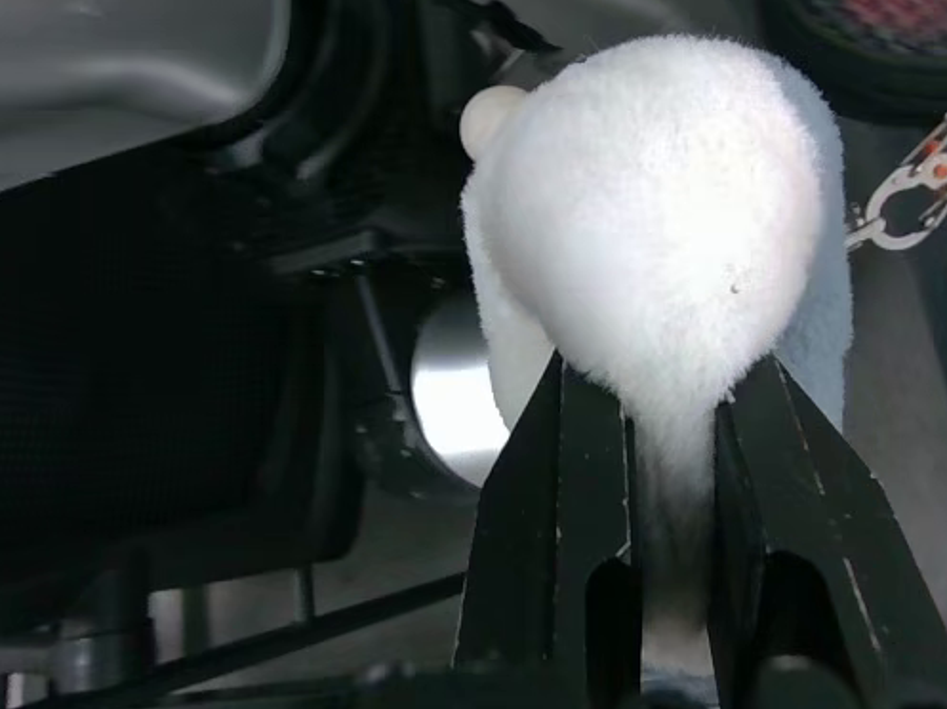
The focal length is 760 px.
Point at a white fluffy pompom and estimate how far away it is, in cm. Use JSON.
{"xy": [654, 214], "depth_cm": 7.3}
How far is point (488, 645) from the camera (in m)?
0.058
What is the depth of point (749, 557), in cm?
6.4
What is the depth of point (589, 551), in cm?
6.2
